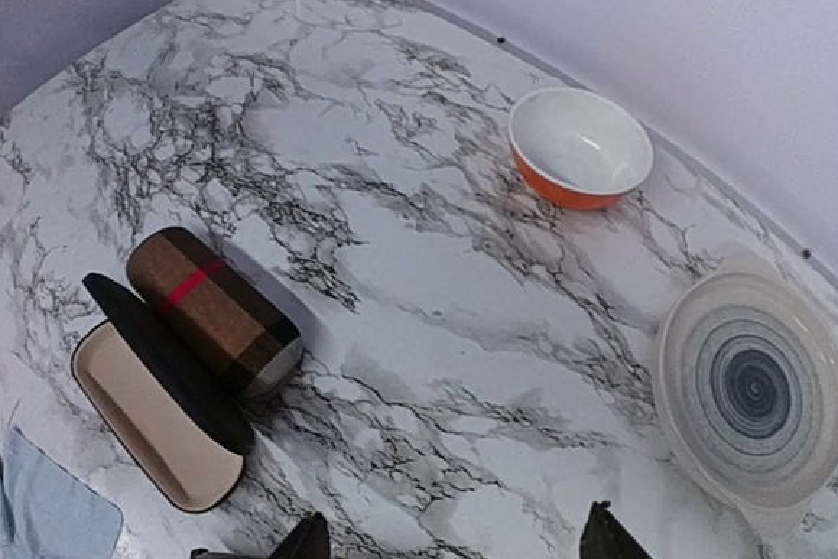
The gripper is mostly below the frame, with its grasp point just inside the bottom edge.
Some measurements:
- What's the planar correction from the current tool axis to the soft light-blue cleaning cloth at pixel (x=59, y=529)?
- That's 27.1 cm left and 16.8 cm down.
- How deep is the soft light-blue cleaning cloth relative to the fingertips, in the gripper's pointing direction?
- Estimated 8.6 cm.
